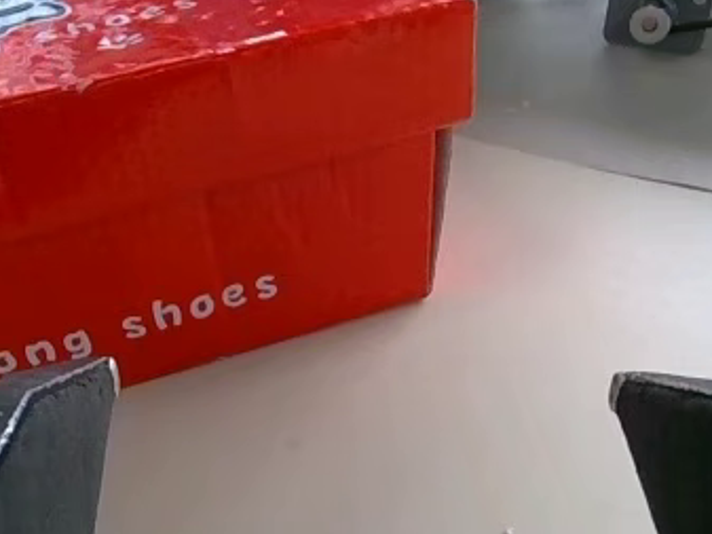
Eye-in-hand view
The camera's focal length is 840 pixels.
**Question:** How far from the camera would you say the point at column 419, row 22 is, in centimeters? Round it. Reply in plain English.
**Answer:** The point at column 419, row 22 lies at roughly 18 centimeters from the camera.

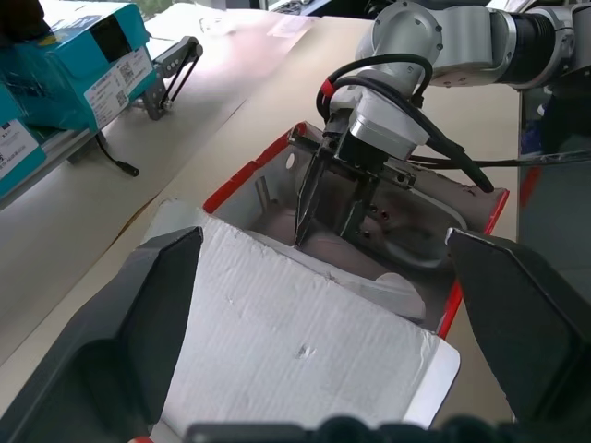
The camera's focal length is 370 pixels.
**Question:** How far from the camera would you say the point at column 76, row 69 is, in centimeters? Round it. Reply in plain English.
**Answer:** The point at column 76, row 69 lies at roughly 34 centimeters from the camera.

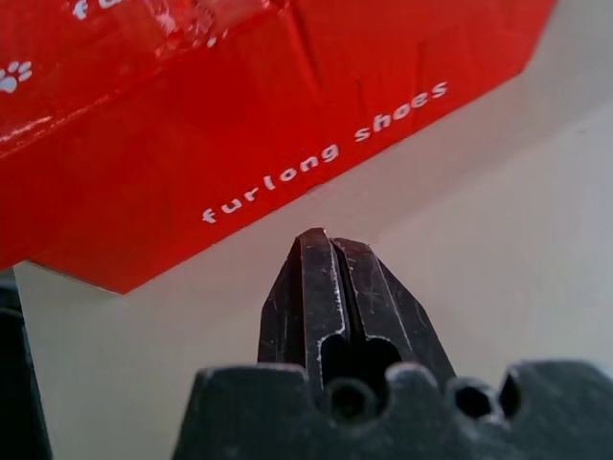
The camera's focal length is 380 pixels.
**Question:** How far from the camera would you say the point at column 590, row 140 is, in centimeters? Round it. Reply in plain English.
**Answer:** The point at column 590, row 140 lies at roughly 18 centimeters from the camera.

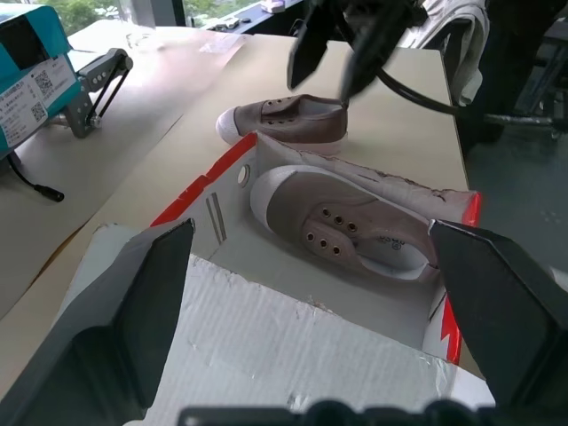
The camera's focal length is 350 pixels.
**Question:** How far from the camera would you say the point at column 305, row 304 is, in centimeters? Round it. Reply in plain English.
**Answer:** The point at column 305, row 304 lies at roughly 19 centimeters from the camera.

